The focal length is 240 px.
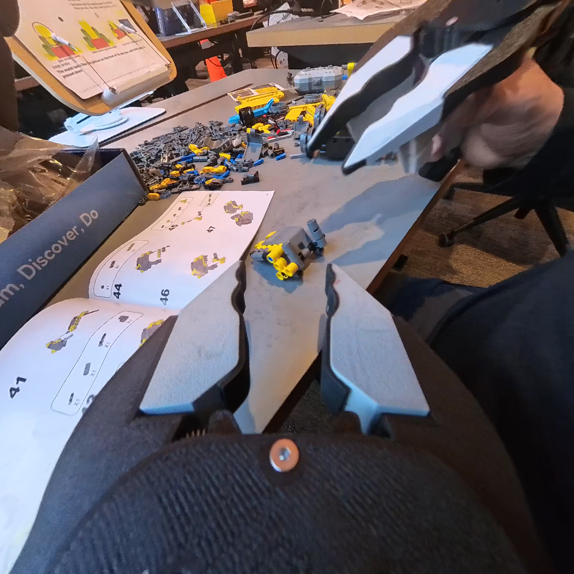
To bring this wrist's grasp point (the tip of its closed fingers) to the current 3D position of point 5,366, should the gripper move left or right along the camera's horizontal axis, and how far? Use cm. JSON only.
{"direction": "left", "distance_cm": 17.9}

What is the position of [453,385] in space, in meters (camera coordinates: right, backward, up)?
(0.047, -0.068, -0.028)

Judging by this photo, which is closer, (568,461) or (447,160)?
(568,461)

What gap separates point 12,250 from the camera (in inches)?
7.39

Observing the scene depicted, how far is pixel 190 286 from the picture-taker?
0.19 m

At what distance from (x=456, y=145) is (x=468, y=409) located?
257mm

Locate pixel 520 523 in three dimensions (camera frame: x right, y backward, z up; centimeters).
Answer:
(4.3, -4.4, -4.3)

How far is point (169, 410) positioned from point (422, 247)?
1272 mm

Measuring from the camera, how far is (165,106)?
61.3 cm

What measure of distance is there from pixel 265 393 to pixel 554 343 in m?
0.14

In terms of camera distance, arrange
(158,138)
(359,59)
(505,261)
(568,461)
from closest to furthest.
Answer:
1. (568,461)
2. (158,138)
3. (359,59)
4. (505,261)

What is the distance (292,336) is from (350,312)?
0.268 ft

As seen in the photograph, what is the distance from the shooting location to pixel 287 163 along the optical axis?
0.34m

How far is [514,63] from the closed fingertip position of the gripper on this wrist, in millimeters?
171

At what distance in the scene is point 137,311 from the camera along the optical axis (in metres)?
0.18

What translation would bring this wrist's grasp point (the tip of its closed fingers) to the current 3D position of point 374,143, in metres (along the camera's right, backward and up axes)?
(0.056, -0.001, 0.076)

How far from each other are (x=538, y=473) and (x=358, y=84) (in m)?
0.24

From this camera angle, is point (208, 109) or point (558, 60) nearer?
point (208, 109)

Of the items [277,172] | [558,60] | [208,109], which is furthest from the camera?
[558,60]

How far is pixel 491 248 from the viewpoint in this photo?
106.8 cm

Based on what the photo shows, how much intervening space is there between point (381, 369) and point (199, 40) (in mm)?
2422

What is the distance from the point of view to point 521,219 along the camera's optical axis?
115.4cm

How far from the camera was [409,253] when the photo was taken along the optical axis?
111.2 centimetres

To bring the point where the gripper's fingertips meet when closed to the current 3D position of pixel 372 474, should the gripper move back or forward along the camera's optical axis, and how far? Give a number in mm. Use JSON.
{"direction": "back", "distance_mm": 105}

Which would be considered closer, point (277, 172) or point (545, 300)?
point (545, 300)

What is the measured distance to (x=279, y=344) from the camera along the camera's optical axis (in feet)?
0.55

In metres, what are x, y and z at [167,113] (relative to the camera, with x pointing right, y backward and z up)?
(-0.286, -0.575, 0.413)
